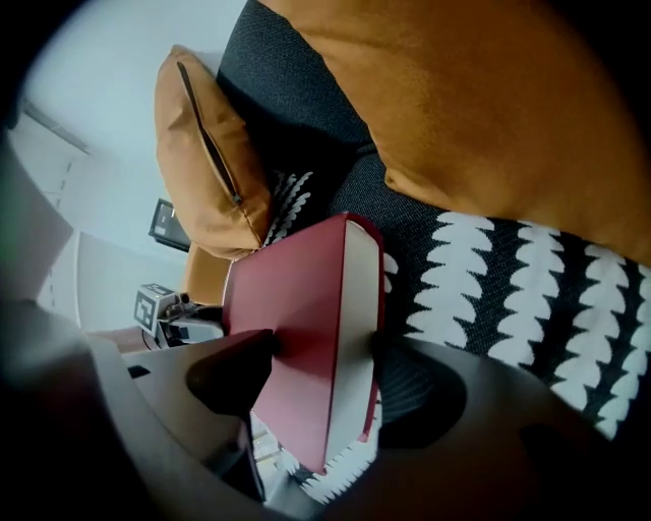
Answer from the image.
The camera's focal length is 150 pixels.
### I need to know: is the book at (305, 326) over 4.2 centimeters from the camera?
yes

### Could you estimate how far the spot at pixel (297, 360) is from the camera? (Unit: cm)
approximately 7.8 centimeters

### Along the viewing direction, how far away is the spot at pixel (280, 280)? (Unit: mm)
approximately 101 millimeters

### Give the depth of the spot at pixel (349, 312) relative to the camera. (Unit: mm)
approximately 76 millimeters

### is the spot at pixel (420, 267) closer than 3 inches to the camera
no

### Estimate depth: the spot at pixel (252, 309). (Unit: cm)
approximately 11.0 centimeters

